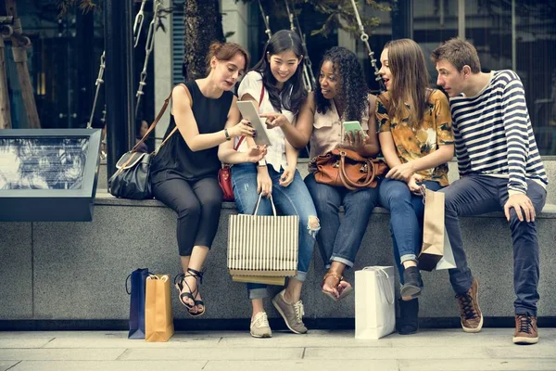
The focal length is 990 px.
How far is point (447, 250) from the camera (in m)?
5.941
